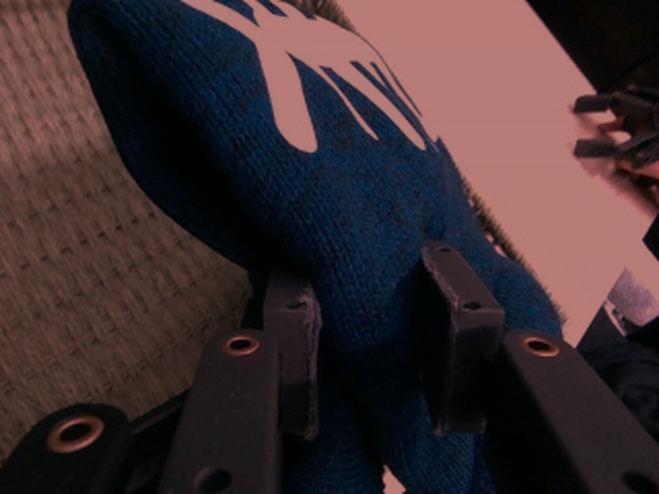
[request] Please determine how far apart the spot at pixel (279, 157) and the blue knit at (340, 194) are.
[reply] 0.6 in
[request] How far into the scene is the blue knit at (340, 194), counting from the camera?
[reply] 3.5 in
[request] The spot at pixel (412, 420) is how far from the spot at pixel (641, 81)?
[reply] 61.6 in
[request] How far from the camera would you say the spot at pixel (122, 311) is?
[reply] 9.6 in
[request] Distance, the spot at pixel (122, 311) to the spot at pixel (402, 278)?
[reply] 8.0 in
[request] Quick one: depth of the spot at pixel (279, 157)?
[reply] 3.3 in
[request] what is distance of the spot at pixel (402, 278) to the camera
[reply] 3.6 in
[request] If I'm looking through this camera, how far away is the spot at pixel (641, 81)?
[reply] 50.5 in
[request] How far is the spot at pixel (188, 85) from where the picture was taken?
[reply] 3.2 in
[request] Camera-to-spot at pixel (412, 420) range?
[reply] 3.6 in
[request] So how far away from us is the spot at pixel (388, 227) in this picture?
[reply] 3.7 in
